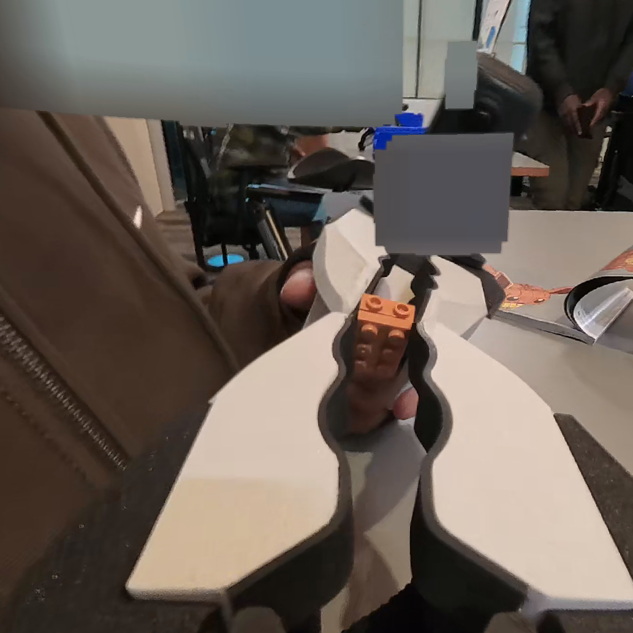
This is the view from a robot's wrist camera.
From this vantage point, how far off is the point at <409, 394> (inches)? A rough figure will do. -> It's 9 in away.
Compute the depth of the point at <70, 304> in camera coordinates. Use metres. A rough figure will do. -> The point at <70, 304> sits about 0.19 m away.
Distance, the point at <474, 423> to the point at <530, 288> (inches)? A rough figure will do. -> About 16 in, straight-line.
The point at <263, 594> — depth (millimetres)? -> Close to 64 mm.
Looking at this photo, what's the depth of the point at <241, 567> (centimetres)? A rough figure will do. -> The depth is 7 cm.
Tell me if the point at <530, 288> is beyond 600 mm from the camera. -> no
